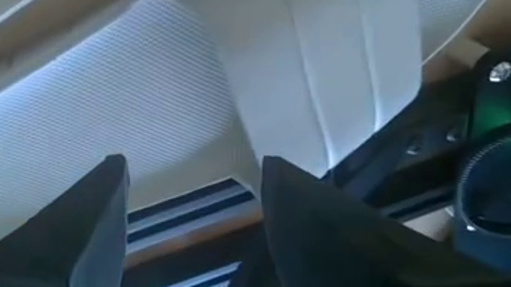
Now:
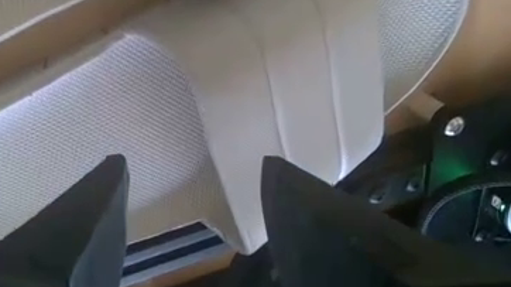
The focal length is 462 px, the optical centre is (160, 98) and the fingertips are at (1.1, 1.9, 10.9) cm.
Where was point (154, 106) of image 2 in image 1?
[180, 65]
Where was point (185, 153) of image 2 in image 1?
[213, 110]
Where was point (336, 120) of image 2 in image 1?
[370, 72]
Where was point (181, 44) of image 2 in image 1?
[201, 0]
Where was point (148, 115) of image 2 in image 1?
[175, 74]
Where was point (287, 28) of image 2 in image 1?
out of view
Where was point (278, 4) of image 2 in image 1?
out of view
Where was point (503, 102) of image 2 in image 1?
out of view
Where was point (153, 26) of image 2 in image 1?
out of view
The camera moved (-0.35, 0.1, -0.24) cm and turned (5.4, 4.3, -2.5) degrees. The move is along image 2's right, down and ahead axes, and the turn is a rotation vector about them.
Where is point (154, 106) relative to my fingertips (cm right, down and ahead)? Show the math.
In image 1: (180, 65)
Lens distortion: small
With the camera's turn undone = (180, 65) rotated by (-5.4, -4.3, 2.5) degrees = (146, 109)
Shift in x = 146 - 154 = -8 px, too small to triangulate
Estimated depth ≈ 18.3 cm
Right of the camera = (x - centre x) * depth / focal length = (154 - 160) * 18.3 / 462 = -0.2 cm
Down from the camera = (y - centre y) * depth / focal length = (106 - 98) * 18.3 / 462 = 0.3 cm
Offset = (right, down, depth) - fingertips = (-0.2, 0.3, 18.3) - (1.1, 1.9, 10.9) = (-1.3, -1.6, 7.4) cm
Between the fingers? no
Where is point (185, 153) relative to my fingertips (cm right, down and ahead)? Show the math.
In image 1: (213, 110)
Lens distortion: small
With the camera's turn undone = (213, 110) rotated by (-5.4, -4.3, 2.5) degrees = (177, 155)
Shift in x = 177 - 185 = -8 px, too small to triangulate
Estimated depth ≈ 19.2 cm
Right of the camera = (x - centre x) * depth / focal length = (185 - 160) * 19.2 / 462 = 1.0 cm
Down from the camera = (y - centre y) * depth / focal length = (153 - 98) * 19.2 / 462 = 2.3 cm
Offset = (right, down, depth) - fingertips = (1.0, 2.3, 19.2) - (1.1, 1.9, 10.9) = (-0.1, 0.4, 8.3) cm
Between the fingers? no
